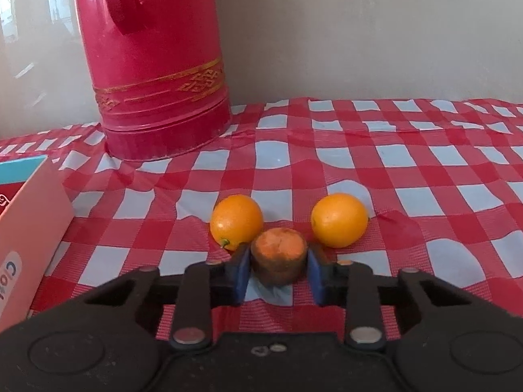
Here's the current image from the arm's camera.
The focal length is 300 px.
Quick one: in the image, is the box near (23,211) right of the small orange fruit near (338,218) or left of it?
left
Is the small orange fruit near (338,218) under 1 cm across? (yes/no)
no
